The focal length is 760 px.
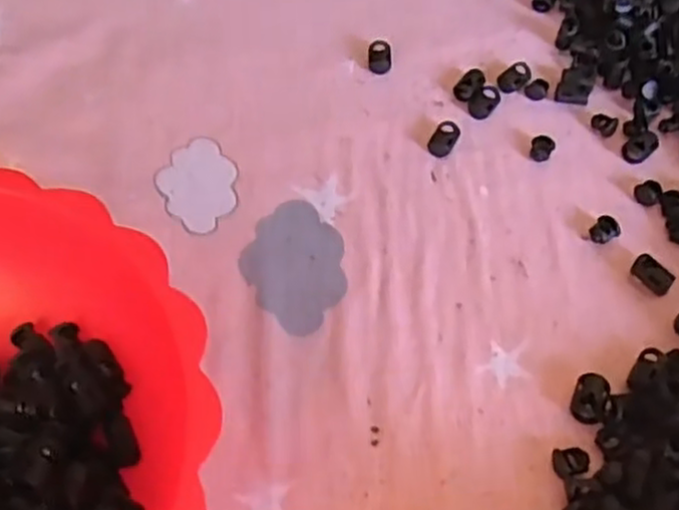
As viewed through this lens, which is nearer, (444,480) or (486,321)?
(444,480)

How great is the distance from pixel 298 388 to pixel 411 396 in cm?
5.1

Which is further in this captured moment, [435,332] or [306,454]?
[435,332]

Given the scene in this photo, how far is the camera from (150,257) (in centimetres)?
30.0

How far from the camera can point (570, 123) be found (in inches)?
16.95

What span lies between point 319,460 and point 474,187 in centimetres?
17.2

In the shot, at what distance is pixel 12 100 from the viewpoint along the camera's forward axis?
45.7 cm

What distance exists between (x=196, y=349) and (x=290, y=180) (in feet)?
0.518

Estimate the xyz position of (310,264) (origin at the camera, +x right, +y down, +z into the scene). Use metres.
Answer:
(-0.014, 0.005, 0.378)

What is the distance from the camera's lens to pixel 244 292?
37.0 cm

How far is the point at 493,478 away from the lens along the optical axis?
30.9 cm

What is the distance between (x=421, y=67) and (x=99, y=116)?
19.4 cm

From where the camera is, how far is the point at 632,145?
0.412m

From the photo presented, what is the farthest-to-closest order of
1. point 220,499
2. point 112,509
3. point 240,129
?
1. point 240,129
2. point 220,499
3. point 112,509

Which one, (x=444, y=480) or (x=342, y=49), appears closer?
(x=444, y=480)

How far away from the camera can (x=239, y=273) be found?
1.238 feet

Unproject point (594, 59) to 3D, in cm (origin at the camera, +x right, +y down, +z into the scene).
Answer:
(15.7, -12.0, 46.0)

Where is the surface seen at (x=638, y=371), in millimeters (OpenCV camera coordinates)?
(132, 52, 329)

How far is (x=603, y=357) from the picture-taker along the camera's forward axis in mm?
338

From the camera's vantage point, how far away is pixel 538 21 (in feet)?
1.604

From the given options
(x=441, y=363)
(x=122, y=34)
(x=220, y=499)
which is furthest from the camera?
(x=122, y=34)

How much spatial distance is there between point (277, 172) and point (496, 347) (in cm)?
15.5

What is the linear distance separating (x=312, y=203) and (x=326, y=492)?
0.156 meters
